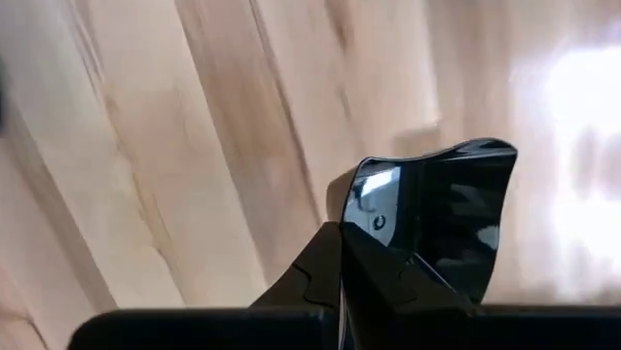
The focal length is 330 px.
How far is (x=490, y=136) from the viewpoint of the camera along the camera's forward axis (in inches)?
8.83

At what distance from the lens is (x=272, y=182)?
202 millimetres

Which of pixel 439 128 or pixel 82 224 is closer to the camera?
pixel 82 224

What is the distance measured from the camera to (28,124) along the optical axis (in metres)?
0.168

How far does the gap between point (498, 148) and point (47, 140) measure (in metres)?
0.215

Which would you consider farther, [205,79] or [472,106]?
[472,106]

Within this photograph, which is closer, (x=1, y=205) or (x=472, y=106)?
(x=1, y=205)

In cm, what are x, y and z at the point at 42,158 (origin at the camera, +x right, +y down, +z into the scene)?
(-14.1, -0.9, 17.4)

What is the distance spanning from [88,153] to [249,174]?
8.6cm

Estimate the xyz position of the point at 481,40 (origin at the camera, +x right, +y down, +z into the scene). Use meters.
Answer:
(0.105, -0.082, 0.203)

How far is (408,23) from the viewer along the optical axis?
0.629ft

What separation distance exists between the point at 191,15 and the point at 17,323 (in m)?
0.206

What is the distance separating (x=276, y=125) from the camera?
19.3 centimetres

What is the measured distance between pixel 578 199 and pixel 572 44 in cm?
11.6

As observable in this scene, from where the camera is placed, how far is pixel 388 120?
0.675 feet

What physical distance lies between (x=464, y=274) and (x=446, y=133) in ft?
0.337

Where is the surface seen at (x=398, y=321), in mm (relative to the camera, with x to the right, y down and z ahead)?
(14, 24, 54)

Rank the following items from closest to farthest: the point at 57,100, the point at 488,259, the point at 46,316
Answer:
the point at 488,259 < the point at 57,100 < the point at 46,316

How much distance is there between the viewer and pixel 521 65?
0.214m

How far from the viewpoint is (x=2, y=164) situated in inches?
6.68

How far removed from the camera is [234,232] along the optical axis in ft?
0.676

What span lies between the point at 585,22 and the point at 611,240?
179 millimetres

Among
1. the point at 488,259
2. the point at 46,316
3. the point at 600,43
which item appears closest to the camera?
the point at 488,259
